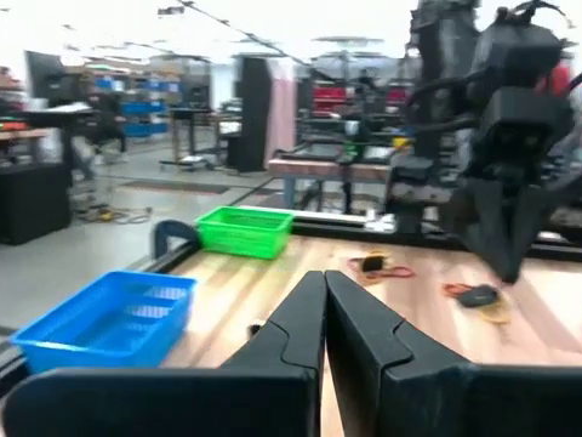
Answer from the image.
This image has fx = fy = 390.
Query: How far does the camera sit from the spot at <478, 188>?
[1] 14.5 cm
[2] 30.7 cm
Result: [2] 30.7 cm
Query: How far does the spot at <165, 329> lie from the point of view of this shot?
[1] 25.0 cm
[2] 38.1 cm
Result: [2] 38.1 cm
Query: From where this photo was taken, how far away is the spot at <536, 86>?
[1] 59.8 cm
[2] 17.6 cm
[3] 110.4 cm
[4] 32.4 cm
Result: [4] 32.4 cm
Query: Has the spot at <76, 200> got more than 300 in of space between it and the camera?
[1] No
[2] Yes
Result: [1] No
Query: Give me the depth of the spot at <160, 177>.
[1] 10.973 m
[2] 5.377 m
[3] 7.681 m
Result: [2] 5.377 m
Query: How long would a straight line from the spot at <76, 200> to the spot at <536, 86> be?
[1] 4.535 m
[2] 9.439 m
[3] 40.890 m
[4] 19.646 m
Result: [1] 4.535 m
